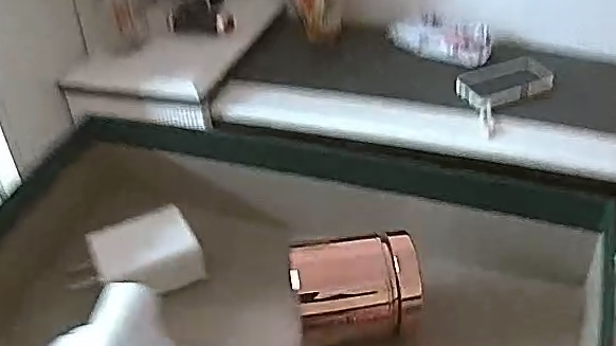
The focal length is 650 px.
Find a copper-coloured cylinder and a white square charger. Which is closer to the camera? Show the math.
Copper-coloured cylinder: at (354, 290), depth ≈ 25.9 cm
White square charger: at (148, 250), depth ≈ 30.8 cm
Depths: 25.9 < 30.8
Answer: copper-coloured cylinder
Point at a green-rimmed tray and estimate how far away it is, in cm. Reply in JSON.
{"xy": [602, 311], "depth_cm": 23.0}
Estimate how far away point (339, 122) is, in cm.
98.7
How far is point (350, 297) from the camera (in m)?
0.258
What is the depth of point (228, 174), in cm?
33.4
